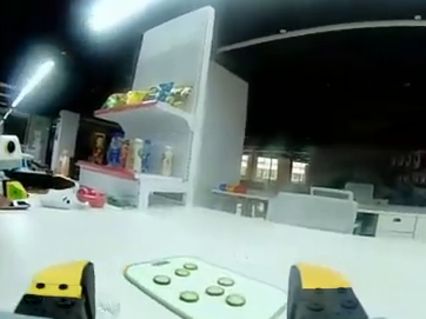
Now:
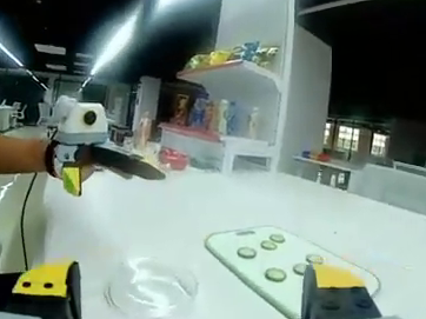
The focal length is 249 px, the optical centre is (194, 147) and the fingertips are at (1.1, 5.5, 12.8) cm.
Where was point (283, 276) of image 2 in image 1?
[195, 297]
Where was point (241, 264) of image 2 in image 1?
[157, 289]
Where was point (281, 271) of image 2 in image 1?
[194, 293]
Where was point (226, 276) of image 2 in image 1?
[144, 299]
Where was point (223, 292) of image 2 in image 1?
[143, 314]
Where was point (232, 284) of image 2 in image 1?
[151, 306]
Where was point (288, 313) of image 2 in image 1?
out of view
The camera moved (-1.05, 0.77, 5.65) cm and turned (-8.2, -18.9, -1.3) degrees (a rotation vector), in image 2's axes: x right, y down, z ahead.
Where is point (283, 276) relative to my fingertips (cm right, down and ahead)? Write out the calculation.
In image 1: (195, 297)
Lens distortion: too large to triangulate
Depth by eye ≈ 30.4 cm
Right of the camera ≈ 12.7 cm
Down from the camera ≈ 18.3 cm
From the fingertips = (right, down, depth) - fingertips = (12.7, 18.3, 30.4) - (1.1, 5.5, 12.8) = (11.6, 12.8, 17.6) cm
Between the fingers? no
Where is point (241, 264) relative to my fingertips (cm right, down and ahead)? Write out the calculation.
In image 1: (157, 289)
Lens distortion: too large to triangulate
Depth by eye ≈ 34.1 cm
Right of the camera ≈ 7.2 cm
Down from the camera ≈ 17.6 cm
From the fingertips = (right, down, depth) - fingertips = (7.2, 17.6, 34.1) - (1.1, 5.5, 12.8) = (6.1, 12.1, 21.3) cm
Between the fingers? no
